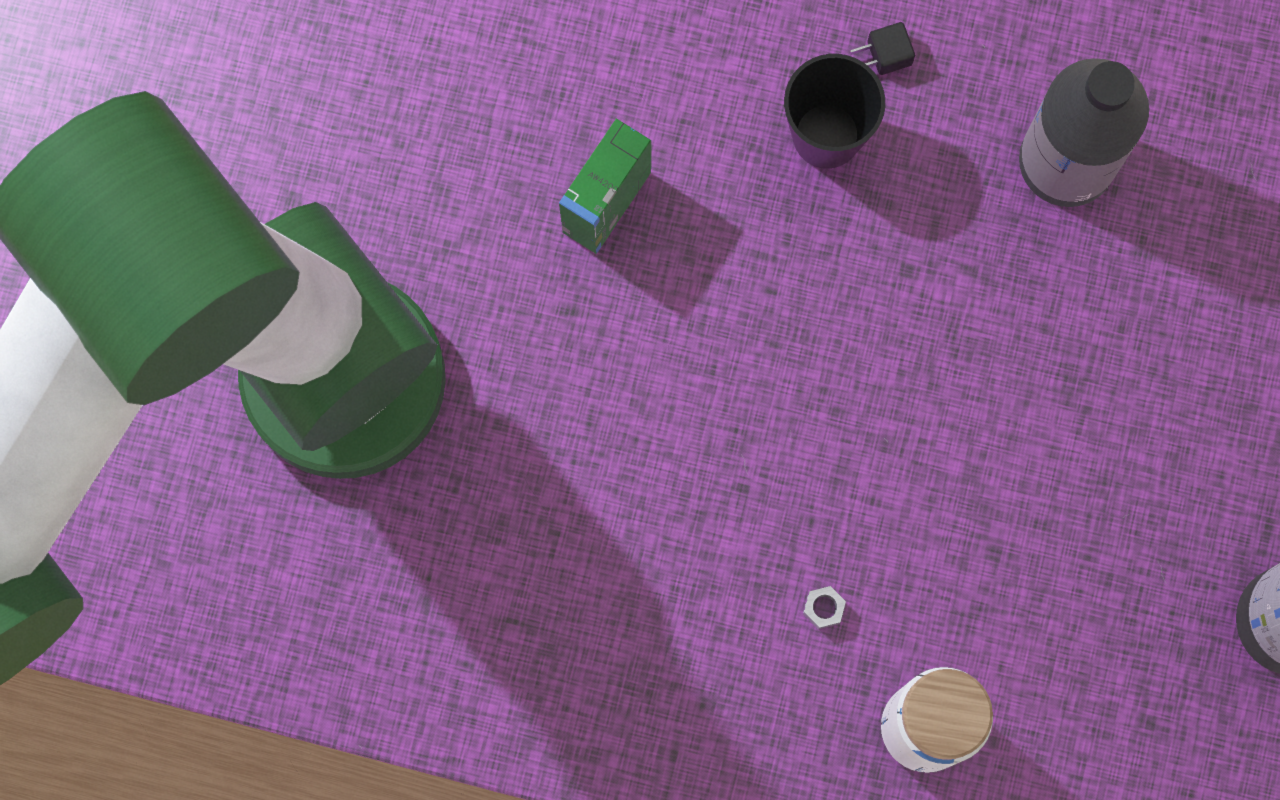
Need depth of the box at <606, 186> from the camera. Answer in a sentence.
From where the picture was taken, the box at <606, 186> is about 5.8 ft away.
Need depth of the charger at <889, 48> from the camera. Answer in a sentence.
From where the picture was taken, the charger at <889, 48> is about 6.1 ft away.
Need depth of the jar at <937, 720> from the camera. Answer in a sentence.
From where the picture was taken, the jar at <937, 720> is about 5.4 ft away.
Need depth of the cup at <833, 108> from the camera. Answer in a sentence.
From where the picture was taken, the cup at <833, 108> is about 6.1 ft away.
Need depth of the point at <1132, 345> from the camera. Answer in a sentence.
From where the picture was taken, the point at <1132, 345> is about 6.0 ft away.
Need depth of the point at <1271, 642> from the camera. Answer in a sentence.
From where the picture was taken, the point at <1271, 642> is about 5.7 ft away.
Which one is more distant from the lens: the point at <299, 757> or the point at <42, 587>? Answer in a sentence.
Measured from the camera, the farther of the point at <299, 757> and the point at <42, 587> is the point at <299, 757>.
